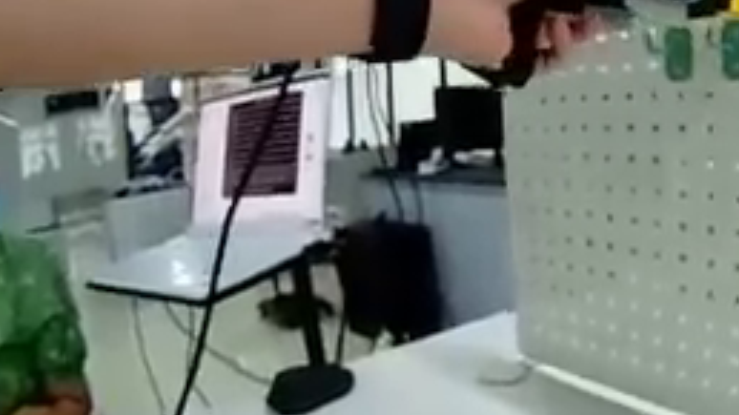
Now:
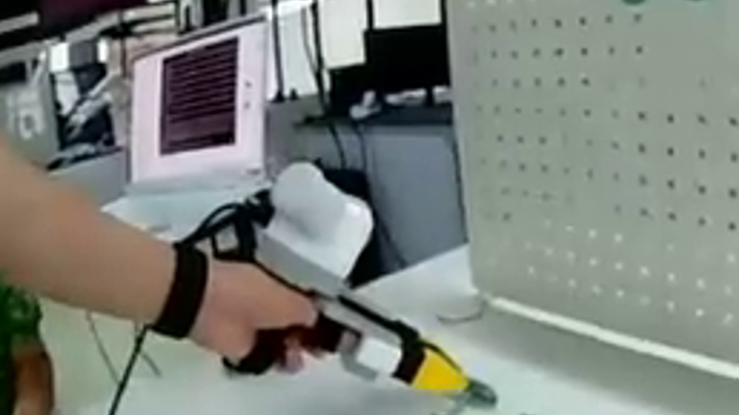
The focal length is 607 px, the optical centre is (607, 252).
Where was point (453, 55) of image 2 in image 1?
[507, 123]
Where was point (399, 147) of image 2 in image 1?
[463, 206]
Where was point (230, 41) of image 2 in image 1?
[296, 94]
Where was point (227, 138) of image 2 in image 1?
[287, 188]
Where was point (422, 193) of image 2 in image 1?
[483, 254]
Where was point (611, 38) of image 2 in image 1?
[656, 115]
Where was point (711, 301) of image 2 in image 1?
out of view
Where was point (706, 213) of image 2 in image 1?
out of view
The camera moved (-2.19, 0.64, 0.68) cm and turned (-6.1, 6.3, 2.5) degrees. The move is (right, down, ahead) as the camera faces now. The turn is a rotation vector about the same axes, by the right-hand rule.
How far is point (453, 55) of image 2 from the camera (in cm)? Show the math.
Same point in image 1: (507, 123)
Lens distortion: too large to triangulate
Depth by eye: about 55.8 cm
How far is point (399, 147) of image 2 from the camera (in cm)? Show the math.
Same point in image 1: (463, 206)
Lens distortion: too large to triangulate
Depth by eye: about 237.4 cm
